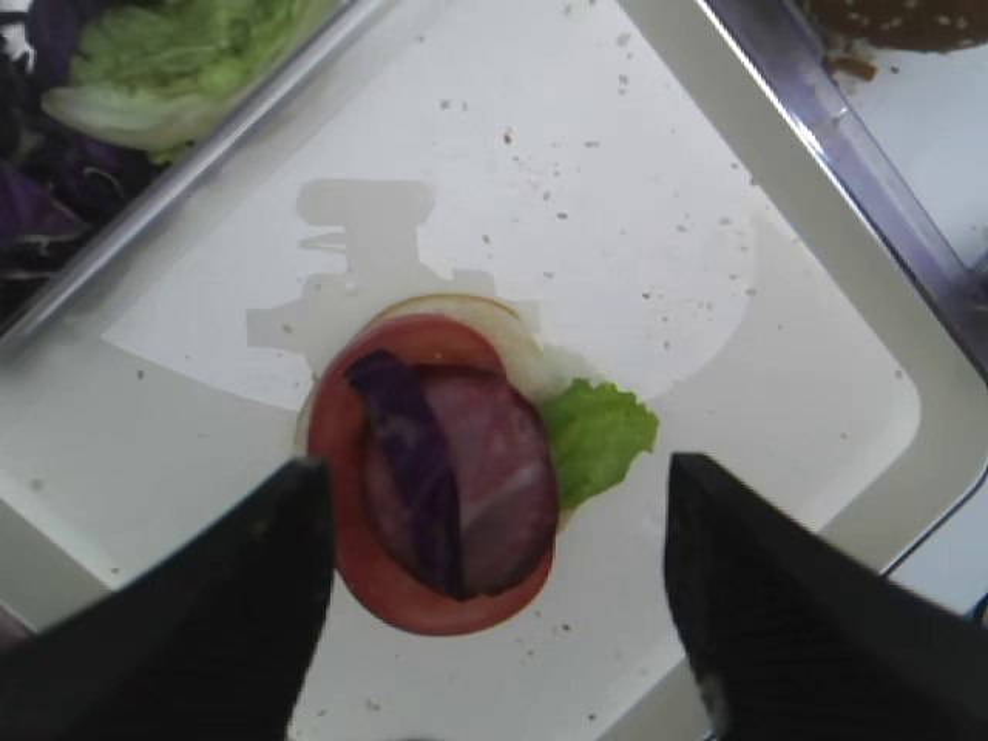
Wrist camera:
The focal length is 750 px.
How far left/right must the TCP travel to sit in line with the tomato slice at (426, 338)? My estimate is 19 mm left.
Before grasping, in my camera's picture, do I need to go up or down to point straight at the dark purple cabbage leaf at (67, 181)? Up.
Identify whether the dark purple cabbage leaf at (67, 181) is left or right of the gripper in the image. It's left for the dark purple cabbage leaf at (67, 181).
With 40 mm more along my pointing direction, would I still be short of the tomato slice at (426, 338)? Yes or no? Yes.
